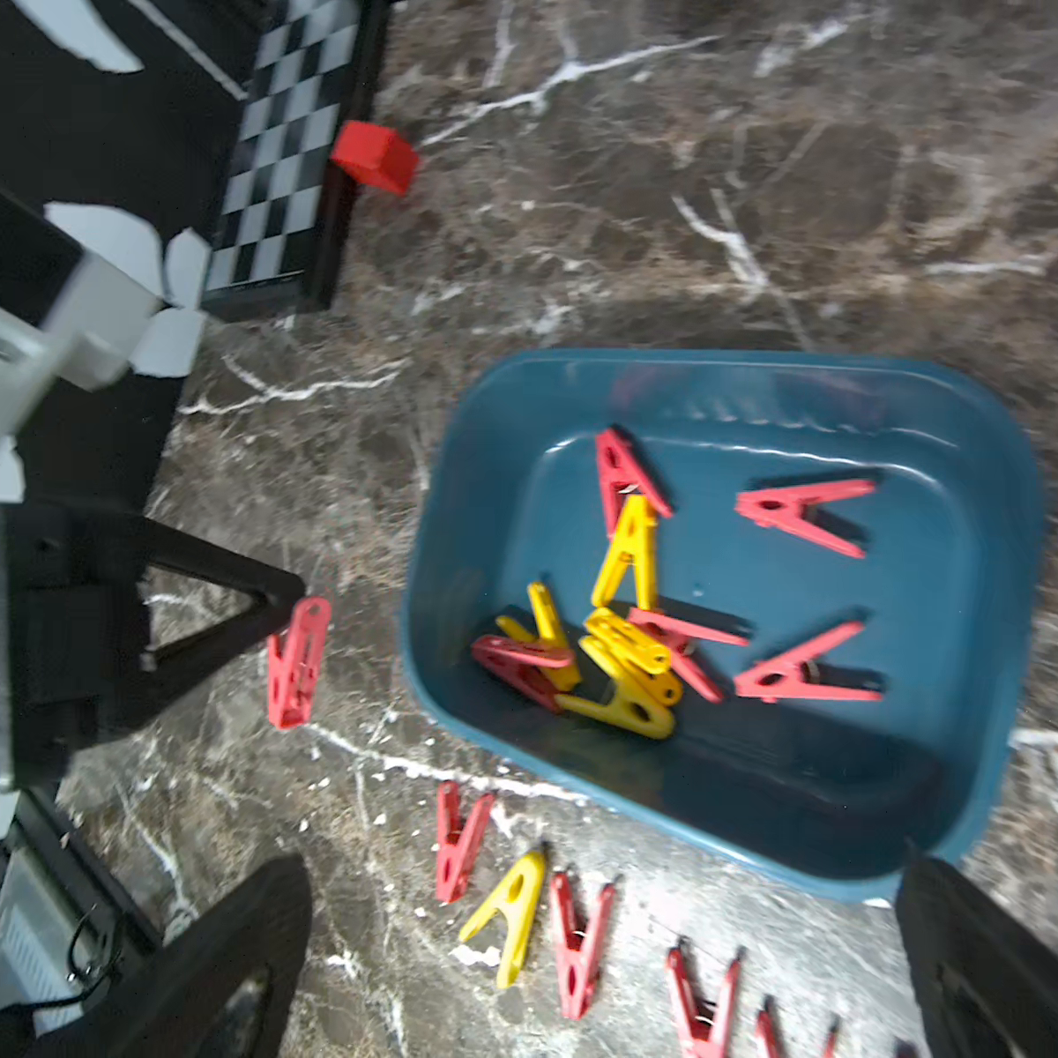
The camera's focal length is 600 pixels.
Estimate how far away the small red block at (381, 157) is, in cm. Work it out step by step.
True size ≈ 6.1 cm
Edge pixels: (335, 143), (416, 169)
Size in the image = √((416 - 335)² + (169 - 143)²) = 85 px
Distance from the camera = focal length × true size / size in the image = 600 × 6.1 / 85 = 43.1 cm
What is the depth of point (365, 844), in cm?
36.1
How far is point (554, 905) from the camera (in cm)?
28.7
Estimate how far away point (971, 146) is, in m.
0.261
